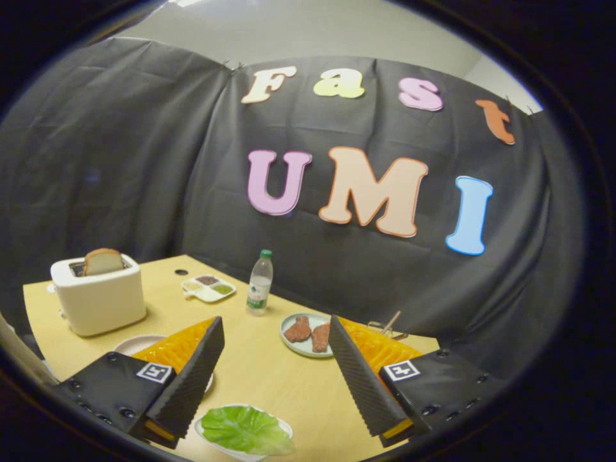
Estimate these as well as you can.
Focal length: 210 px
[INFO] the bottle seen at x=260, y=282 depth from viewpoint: 57.2 centimetres
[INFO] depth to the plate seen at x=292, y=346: 45.1 centimetres
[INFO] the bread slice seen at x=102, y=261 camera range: 27.2 centimetres
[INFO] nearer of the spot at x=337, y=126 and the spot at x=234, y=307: the spot at x=234, y=307
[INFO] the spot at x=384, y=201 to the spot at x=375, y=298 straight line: 40.5 centimetres
